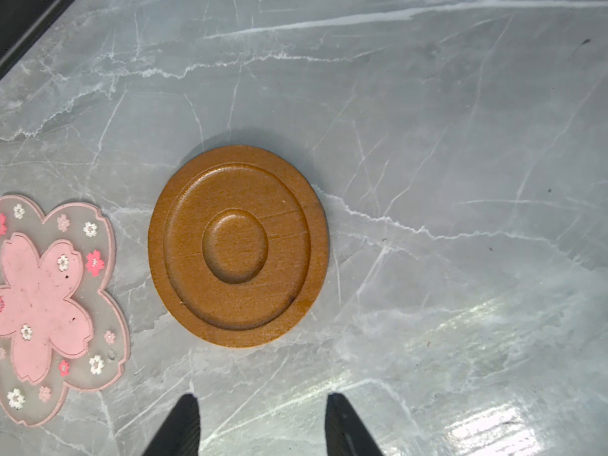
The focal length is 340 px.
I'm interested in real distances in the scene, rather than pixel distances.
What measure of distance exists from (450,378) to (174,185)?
181 millimetres

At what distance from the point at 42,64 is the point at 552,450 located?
376 millimetres

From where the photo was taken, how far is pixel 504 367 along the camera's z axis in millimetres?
183

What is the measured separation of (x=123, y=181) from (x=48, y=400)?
153 mm

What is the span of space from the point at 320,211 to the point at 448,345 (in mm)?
92

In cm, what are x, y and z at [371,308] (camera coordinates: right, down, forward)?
(3.5, 4.1, 19.2)

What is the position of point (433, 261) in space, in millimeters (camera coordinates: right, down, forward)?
(66, 16, 188)

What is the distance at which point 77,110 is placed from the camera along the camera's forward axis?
0.219 metres

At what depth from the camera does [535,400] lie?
181 mm

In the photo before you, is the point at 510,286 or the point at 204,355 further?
the point at 204,355

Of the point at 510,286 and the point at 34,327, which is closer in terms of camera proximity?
the point at 510,286

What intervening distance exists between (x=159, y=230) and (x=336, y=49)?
144 millimetres

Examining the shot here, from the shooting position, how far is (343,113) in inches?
7.63

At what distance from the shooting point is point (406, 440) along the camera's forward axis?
189mm

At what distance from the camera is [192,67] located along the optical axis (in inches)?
8.13

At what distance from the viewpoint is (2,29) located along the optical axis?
207 mm

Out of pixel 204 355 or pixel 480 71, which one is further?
pixel 204 355

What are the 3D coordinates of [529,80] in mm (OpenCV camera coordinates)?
(110, -69, 182)

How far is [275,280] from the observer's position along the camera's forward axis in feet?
0.628

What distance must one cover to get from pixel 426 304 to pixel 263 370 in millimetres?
97

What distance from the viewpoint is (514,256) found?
18.3 centimetres
